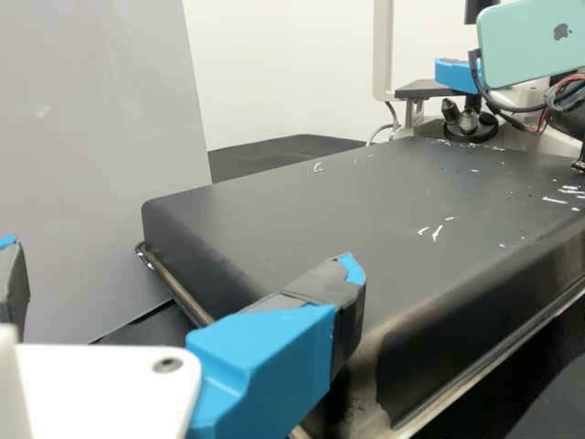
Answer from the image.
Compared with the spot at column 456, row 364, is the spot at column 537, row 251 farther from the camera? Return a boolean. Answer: True
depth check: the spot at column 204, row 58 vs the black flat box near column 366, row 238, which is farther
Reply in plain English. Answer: It would be the spot at column 204, row 58.
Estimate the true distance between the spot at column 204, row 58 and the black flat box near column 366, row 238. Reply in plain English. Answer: Looks like 119.7 cm.
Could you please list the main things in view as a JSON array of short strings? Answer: ["upside-down black tray", "blue and black gripper finger", "light green phone", "grey panel", "white scraps", "cables", "white wall"]
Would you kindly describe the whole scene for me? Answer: A large black tray-like object lies with its flat side up, with small white scraps scattered over it. A blue and black gripper finger reaches in from the bottom, and a grey panel stands on the left. At the upper right, a light green phone is mounted near some equipment and cables, with a pale wall behind.
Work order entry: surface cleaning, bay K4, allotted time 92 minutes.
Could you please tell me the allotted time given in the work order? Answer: 92 minutes
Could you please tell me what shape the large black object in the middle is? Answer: It is rectangular with rounded corners.
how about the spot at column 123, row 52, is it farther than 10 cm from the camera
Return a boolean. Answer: True
